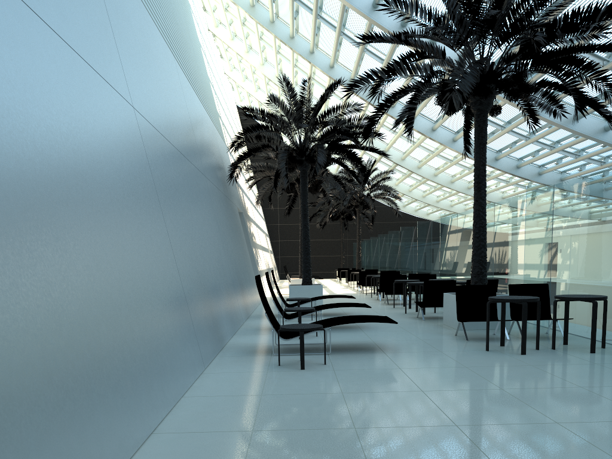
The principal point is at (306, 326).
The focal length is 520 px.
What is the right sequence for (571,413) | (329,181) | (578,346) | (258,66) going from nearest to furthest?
(571,413)
(578,346)
(329,181)
(258,66)

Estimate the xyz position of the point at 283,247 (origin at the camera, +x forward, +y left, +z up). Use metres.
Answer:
(40.10, 1.72, 6.10)

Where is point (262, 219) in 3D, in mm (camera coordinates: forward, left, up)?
(34865, 2939, 7188)

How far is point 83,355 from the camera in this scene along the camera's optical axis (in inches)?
129

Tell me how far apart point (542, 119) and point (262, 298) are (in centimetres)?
1235

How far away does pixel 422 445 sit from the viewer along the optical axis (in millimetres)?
3770

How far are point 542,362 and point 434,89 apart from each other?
6710mm

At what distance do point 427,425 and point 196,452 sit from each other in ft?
6.04

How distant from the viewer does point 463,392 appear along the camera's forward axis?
17.2ft

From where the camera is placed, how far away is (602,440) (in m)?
3.79

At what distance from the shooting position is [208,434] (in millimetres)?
4101

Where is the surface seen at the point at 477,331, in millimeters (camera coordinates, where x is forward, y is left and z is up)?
(9619, -3161, -91)

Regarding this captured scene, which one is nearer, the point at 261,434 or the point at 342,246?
the point at 261,434

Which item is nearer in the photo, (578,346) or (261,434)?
(261,434)

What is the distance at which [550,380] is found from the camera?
5681mm

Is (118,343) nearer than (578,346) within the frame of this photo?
Yes

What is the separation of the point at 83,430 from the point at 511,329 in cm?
849

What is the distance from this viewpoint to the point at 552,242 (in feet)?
31.6

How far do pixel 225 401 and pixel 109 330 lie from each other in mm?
1610

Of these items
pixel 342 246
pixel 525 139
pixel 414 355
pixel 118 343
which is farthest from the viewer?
pixel 342 246

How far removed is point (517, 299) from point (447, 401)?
9.62 feet

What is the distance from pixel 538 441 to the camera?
12.5 ft

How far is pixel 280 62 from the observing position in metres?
25.2
